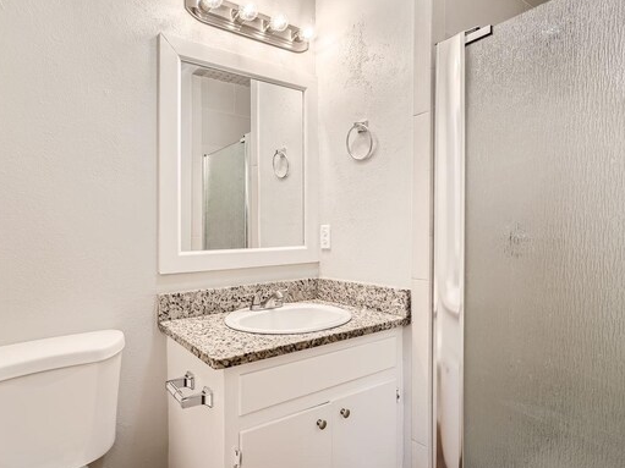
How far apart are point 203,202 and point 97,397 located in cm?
78

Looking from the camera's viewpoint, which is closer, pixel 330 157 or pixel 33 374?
pixel 33 374

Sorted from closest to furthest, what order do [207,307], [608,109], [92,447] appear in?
[608,109] < [92,447] < [207,307]

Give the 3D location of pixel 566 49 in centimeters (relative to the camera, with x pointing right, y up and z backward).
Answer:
(69, 50, -106)

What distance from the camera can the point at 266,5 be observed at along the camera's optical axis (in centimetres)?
171

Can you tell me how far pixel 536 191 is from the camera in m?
1.13

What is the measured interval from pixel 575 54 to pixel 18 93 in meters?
1.63

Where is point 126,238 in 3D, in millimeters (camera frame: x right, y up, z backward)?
(-676, -17, -1368)

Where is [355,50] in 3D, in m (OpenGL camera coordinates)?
(0.18, 0.80, -1.66)

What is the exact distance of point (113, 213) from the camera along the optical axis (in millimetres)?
1340

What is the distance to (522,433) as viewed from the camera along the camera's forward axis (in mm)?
1183

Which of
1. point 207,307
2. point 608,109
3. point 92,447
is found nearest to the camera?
point 608,109

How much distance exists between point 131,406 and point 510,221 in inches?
56.9

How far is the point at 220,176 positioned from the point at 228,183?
0.15ft

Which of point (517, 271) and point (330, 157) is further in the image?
point (330, 157)

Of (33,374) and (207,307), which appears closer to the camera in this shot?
(33,374)

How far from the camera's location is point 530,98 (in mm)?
1143

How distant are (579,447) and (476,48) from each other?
1217mm

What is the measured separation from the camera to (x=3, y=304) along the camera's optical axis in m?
1.16

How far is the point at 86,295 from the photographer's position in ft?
4.25

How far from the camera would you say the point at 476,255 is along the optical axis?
1.28 m

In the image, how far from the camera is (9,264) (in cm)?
117

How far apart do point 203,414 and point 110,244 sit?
66cm
